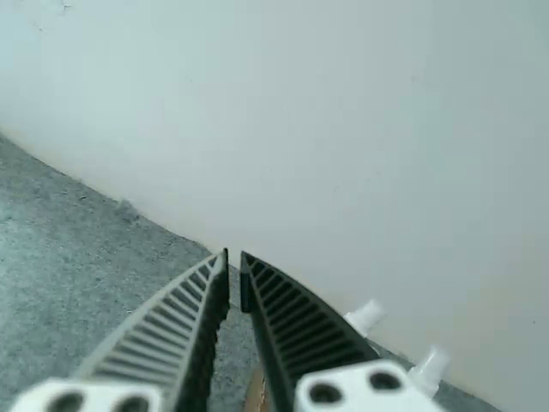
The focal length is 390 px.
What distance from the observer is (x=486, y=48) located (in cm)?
35.7

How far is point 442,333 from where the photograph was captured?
48.5 cm

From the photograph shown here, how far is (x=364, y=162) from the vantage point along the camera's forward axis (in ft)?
1.39

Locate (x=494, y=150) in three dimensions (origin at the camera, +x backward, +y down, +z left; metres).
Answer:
(-0.385, -0.060, -0.219)

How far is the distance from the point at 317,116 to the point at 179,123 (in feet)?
0.56

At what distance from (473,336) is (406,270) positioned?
0.380ft

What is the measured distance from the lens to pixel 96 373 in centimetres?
8.1

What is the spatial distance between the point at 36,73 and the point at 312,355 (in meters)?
0.57

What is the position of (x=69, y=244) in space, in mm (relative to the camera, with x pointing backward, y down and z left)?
(-391, 34, 205)

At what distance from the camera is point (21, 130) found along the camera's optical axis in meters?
0.55

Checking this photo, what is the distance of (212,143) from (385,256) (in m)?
0.25

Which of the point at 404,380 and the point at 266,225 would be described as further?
the point at 266,225

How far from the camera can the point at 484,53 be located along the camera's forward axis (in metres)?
0.36

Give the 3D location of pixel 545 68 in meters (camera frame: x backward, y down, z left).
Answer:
(-0.348, -0.128, -0.245)

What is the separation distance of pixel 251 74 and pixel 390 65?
0.15m

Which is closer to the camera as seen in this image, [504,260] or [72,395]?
[72,395]

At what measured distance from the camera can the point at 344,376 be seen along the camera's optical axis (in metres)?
0.07

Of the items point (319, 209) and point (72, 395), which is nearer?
point (72, 395)

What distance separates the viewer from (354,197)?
442mm

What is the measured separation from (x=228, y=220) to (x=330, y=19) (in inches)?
10.23

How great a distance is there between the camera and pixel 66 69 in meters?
0.49
